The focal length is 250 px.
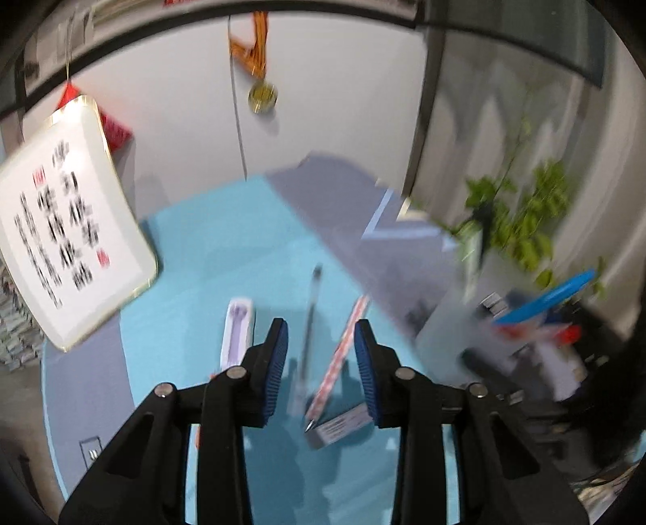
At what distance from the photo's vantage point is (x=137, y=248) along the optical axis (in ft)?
0.701

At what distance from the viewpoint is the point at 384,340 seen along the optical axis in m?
0.204

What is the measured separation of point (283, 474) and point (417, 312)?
18.4 cm

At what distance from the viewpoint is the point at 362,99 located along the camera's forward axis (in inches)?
20.80

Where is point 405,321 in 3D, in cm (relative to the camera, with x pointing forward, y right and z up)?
(21.7, 7.5, -5.3)

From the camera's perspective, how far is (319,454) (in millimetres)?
140

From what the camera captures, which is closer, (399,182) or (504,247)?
(504,247)

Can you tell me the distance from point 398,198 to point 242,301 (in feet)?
0.855

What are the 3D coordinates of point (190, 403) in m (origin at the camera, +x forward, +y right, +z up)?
(0.063, -0.044, -0.046)

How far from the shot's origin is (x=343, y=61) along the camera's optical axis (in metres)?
0.434

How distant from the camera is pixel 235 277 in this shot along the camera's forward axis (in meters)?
0.245

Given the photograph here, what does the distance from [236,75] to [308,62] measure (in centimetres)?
15.9

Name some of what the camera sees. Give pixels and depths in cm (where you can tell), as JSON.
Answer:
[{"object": "checked pen", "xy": [341, 355], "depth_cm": 19.1}, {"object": "eraser", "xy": [341, 424], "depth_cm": 14.9}, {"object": "clear pen", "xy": [309, 319]}]

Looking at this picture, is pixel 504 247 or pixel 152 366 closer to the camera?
pixel 152 366

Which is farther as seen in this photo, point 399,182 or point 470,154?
point 399,182

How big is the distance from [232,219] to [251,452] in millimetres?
270

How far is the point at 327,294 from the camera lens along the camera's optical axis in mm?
235

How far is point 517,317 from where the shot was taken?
0.401 feet
